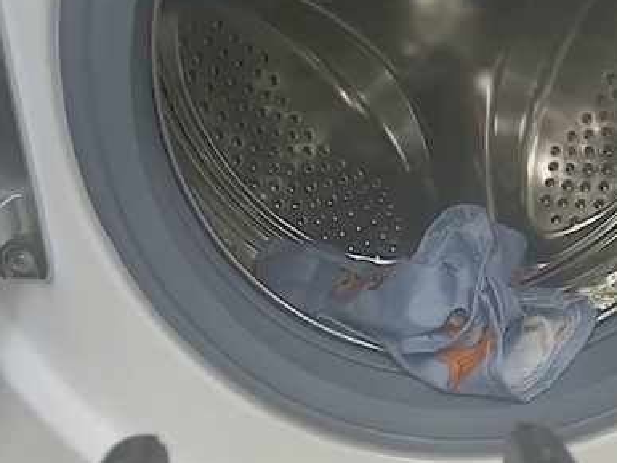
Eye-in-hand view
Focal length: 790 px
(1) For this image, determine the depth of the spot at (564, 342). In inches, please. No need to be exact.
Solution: 17
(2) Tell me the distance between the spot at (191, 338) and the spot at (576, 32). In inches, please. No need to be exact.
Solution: 18
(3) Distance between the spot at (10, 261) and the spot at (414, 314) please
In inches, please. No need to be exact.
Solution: 8
